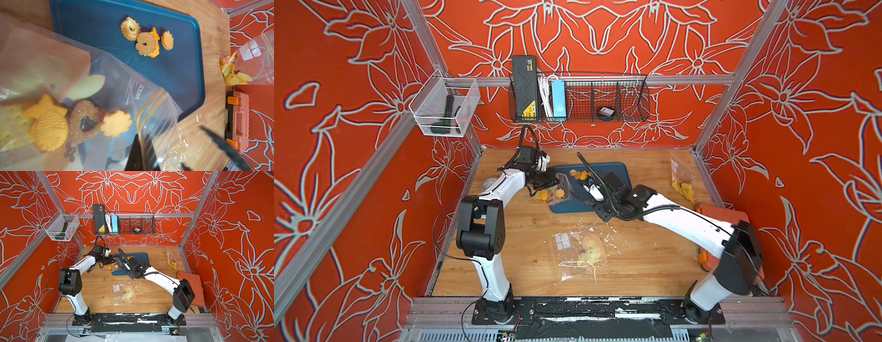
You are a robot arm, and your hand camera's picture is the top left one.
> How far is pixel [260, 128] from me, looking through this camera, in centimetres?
54.1 centimetres.
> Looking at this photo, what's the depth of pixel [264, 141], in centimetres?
53.8 centimetres.
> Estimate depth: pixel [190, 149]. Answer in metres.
0.341 metres.
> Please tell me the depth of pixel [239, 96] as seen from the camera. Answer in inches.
18.1 inches.
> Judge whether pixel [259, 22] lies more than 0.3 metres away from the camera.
Yes.
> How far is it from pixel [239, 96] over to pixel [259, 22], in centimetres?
38.0 centimetres.
